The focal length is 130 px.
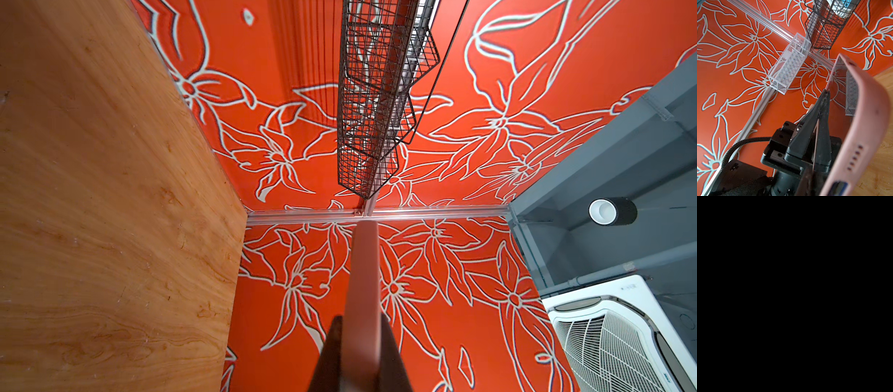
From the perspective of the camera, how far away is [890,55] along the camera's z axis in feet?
1.61

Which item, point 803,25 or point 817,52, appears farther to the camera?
point 817,52

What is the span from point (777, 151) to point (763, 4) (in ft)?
2.45

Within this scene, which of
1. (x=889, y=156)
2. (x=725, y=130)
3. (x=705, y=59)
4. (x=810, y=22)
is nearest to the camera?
(x=889, y=156)

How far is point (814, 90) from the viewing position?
758 millimetres

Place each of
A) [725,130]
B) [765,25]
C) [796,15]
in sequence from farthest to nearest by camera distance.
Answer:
[765,25] → [725,130] → [796,15]

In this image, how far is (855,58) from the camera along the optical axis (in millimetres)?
633

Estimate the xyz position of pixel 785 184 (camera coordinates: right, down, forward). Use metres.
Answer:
(-0.012, 0.119, 0.197)

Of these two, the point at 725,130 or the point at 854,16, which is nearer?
the point at 854,16

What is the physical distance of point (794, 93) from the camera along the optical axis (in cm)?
74.2

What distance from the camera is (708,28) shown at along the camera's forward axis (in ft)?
2.50

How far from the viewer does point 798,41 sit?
24.84 inches

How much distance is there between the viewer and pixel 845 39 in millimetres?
575

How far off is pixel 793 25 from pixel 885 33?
453mm

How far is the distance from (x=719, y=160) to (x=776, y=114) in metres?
0.30

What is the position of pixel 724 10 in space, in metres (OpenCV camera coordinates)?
(-0.364, -0.437, 0.793)

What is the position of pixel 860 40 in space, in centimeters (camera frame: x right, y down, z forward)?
(29.0, -23.7, 52.8)

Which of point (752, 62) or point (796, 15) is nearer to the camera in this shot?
point (796, 15)

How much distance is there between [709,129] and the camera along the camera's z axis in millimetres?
669

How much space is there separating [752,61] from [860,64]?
1.885 ft

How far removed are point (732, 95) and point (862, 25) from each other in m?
0.66

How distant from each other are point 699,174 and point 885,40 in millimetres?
924

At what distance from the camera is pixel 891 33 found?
0.42 metres
